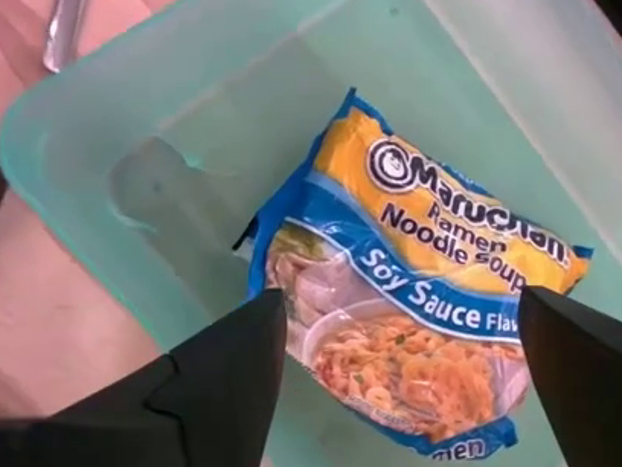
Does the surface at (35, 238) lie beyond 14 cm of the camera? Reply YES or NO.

YES

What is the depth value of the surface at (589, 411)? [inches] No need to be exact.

3 in.

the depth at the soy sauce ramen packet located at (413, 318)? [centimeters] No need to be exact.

Somewhere near 18 cm.

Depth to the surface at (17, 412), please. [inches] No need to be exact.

Estimated at 8 in.

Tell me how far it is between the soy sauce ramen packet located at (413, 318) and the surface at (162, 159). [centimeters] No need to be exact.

Roughly 12 cm in a straight line.

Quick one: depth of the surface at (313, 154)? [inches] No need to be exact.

I'd estimate 8 in.

